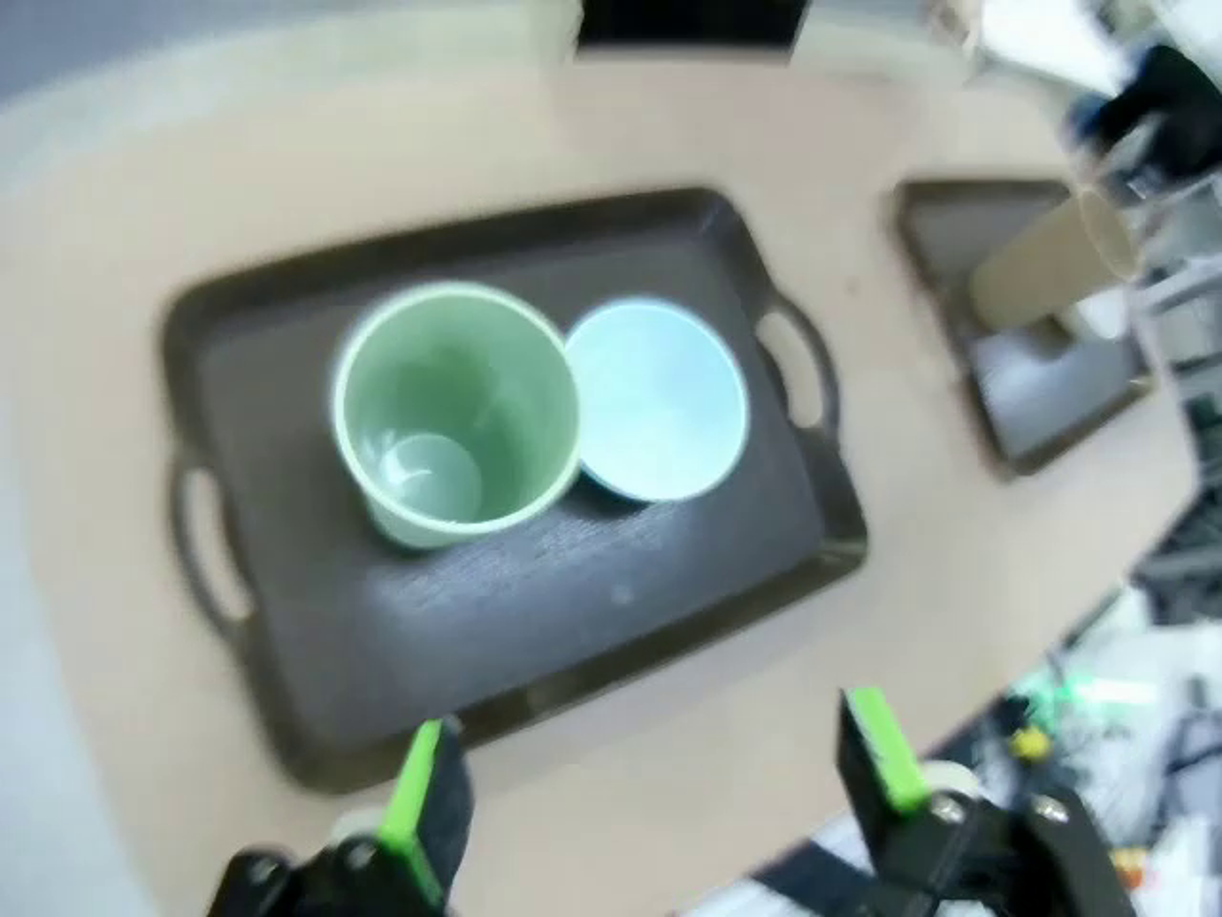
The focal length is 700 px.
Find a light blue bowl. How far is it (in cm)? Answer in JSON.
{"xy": [659, 381], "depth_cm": 37.6}
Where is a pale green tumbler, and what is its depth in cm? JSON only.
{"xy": [451, 390], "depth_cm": 31.6}
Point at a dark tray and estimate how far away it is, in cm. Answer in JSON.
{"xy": [367, 639], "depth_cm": 34.6}
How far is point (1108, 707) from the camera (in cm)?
70.1
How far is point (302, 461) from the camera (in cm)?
35.2
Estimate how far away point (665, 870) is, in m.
0.378
